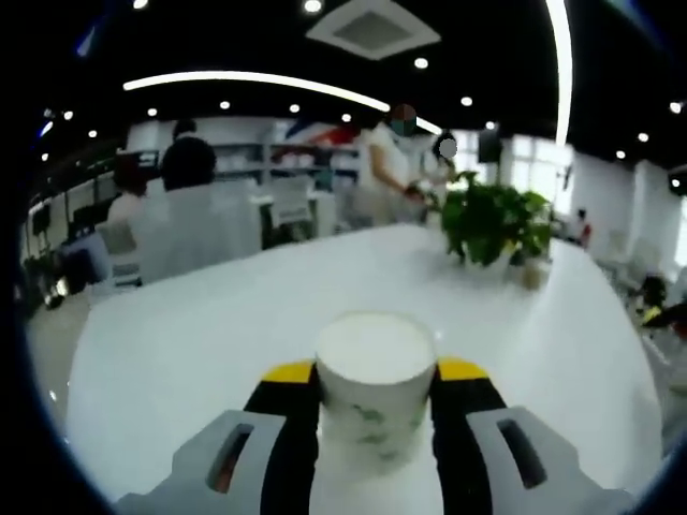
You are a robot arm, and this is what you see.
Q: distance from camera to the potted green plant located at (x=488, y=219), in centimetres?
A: That's 50 centimetres.
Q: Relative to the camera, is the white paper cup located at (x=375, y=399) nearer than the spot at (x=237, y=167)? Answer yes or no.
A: yes
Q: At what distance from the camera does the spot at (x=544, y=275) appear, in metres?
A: 0.56 metres.
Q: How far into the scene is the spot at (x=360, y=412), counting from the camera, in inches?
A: The spot at (x=360, y=412) sits about 3 inches away.
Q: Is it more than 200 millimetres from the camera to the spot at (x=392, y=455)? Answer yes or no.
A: no
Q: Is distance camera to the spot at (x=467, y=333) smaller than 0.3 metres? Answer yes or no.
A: no
